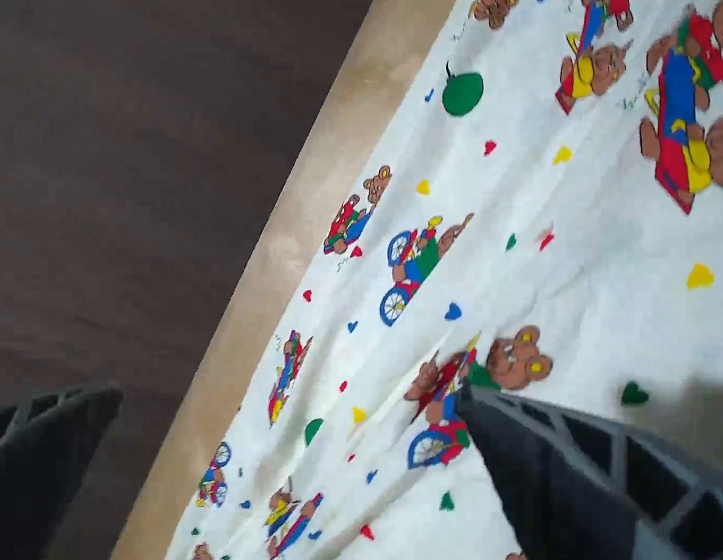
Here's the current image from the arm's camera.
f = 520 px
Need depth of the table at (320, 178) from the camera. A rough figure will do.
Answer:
46 centimetres
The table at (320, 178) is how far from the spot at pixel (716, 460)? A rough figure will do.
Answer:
37 centimetres
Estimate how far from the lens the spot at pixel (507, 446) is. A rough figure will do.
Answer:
10 centimetres
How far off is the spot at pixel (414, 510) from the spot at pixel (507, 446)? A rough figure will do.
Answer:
17 centimetres
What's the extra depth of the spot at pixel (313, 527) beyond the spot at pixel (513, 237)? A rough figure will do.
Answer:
4 centimetres
